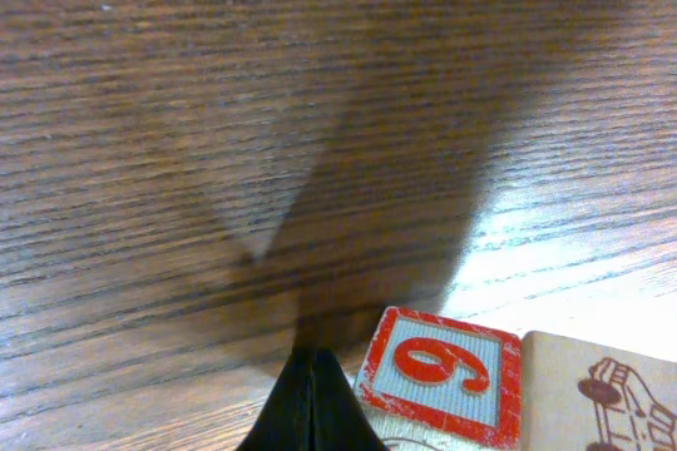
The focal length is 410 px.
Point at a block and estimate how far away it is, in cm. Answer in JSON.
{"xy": [436, 382], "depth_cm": 7.9}
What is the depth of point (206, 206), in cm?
7.2
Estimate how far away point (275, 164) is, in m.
0.073
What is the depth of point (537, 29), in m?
0.080
